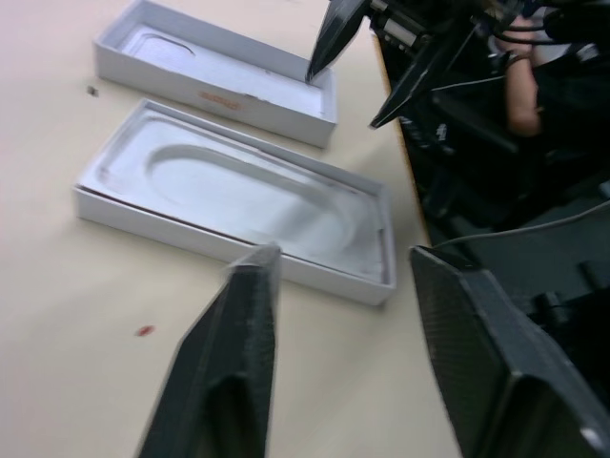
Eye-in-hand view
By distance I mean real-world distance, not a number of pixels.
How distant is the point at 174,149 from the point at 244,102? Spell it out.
Seven centimetres
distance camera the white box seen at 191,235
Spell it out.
Twenty centimetres
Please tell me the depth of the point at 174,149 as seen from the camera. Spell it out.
Twenty-four centimetres
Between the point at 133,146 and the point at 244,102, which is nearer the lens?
The point at 133,146
